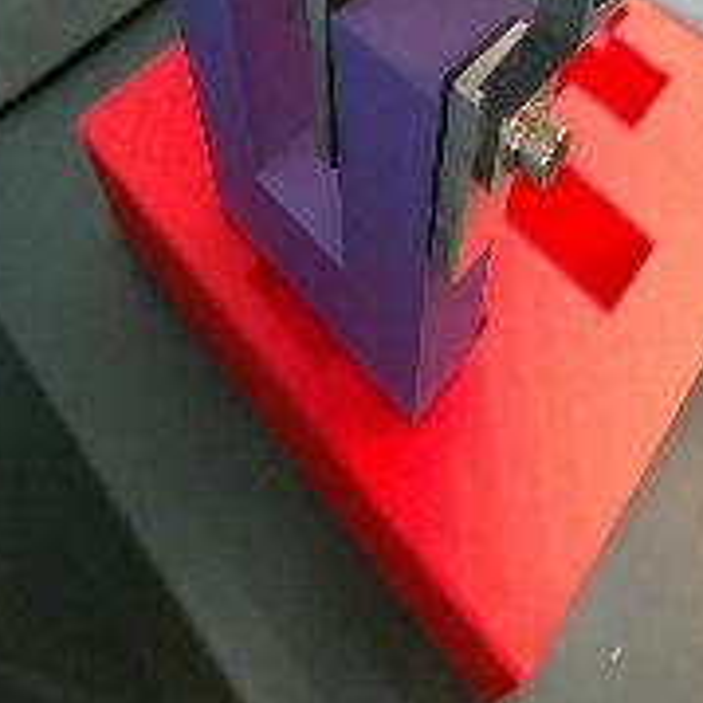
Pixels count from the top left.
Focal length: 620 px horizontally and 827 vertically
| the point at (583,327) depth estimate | 22 centimeters |
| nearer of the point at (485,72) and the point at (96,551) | the point at (485,72) |
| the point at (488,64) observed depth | 11 centimeters |
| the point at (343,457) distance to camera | 20 centimeters |
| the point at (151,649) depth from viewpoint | 19 centimeters |
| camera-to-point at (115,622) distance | 19 centimeters |
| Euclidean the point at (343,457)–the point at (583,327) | 9 centimeters |
